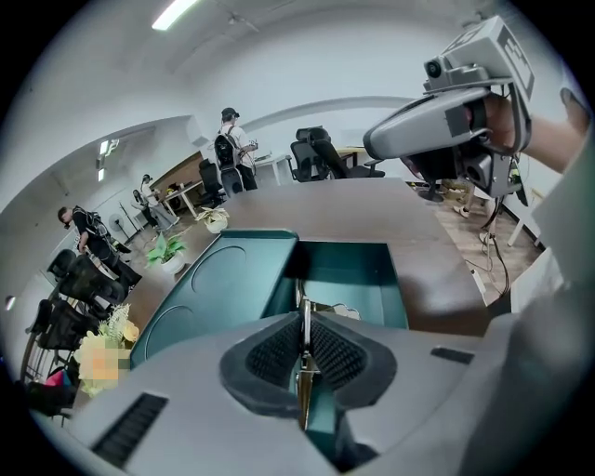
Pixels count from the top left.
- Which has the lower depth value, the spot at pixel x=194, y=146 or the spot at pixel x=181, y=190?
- The spot at pixel x=194, y=146
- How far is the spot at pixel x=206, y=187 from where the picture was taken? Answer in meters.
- Around 2.63 m
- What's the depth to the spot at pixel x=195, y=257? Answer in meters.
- Around 0.31 m
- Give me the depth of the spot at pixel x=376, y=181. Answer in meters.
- Around 0.47 m
